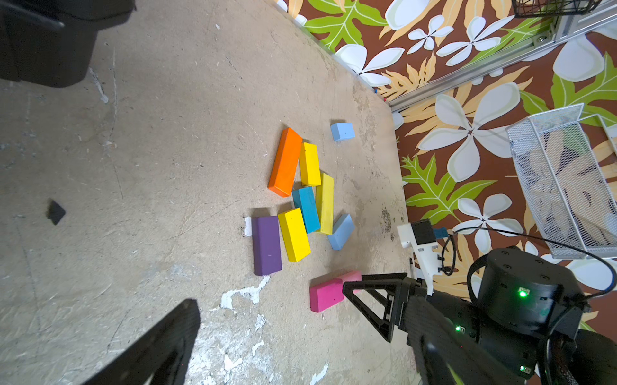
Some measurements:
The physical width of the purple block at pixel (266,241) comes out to 3.1 centimetres.
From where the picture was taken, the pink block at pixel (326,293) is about 30.3 centimetres away.
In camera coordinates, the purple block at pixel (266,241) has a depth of 24.4 centimetres.
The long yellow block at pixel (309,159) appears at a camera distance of 32.5 centimetres.
